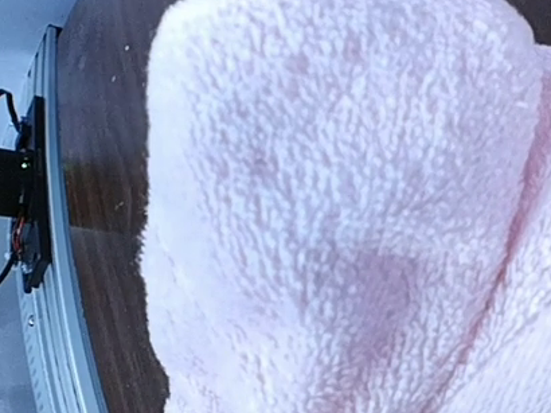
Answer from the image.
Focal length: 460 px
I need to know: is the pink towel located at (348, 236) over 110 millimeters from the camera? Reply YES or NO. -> NO.
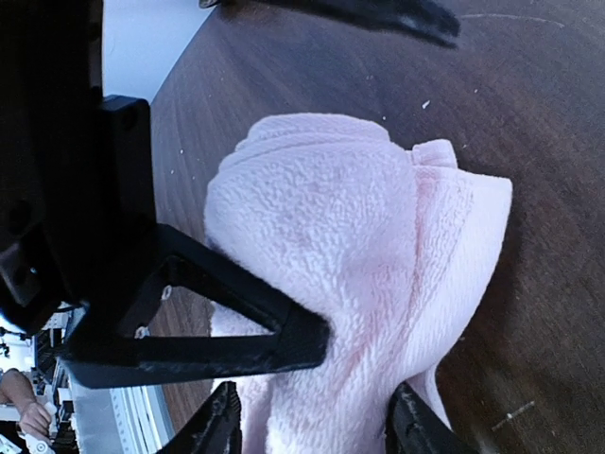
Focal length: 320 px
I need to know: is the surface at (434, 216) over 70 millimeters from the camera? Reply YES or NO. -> YES.
